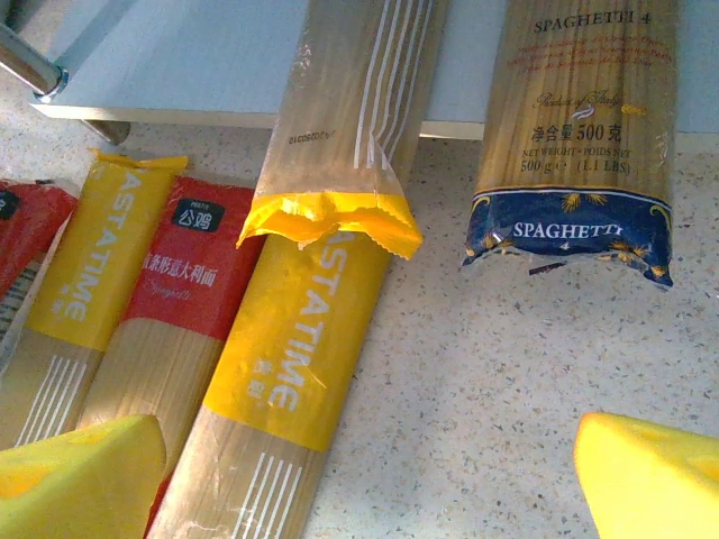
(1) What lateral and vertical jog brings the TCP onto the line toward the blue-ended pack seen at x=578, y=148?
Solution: 8.6 centimetres right / 4.0 centimetres up
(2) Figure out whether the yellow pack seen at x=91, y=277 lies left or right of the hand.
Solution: left
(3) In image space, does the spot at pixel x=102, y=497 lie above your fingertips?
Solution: no
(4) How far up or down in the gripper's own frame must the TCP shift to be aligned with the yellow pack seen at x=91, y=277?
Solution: 6.8 centimetres down
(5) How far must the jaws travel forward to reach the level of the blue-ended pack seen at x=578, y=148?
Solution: ~11.3 centimetres
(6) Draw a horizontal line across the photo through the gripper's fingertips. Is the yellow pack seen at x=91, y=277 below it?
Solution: no
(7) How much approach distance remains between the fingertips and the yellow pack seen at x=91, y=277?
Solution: ~20.9 centimetres
